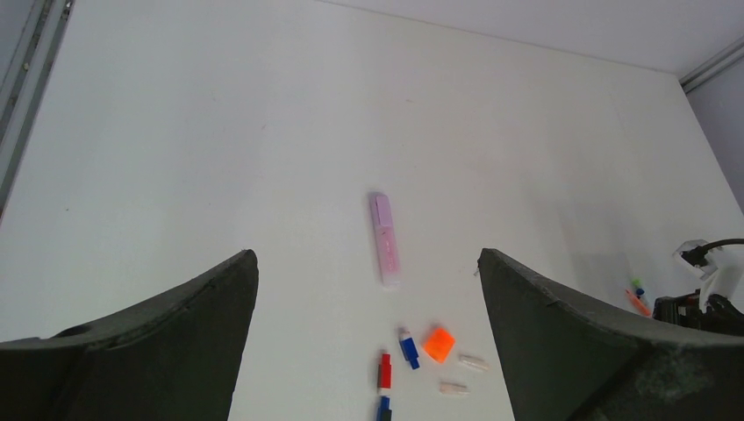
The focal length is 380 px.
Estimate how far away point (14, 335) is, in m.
0.332
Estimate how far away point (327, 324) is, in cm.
41.2
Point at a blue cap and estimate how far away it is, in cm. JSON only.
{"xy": [409, 347], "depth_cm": 41.8}
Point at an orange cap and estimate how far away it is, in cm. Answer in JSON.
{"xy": [439, 342], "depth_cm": 43.4}
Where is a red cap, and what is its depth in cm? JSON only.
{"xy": [384, 372], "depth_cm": 40.0}
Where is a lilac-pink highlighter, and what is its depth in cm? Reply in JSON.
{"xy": [384, 239], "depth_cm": 46.1}
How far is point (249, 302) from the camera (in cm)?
13.8
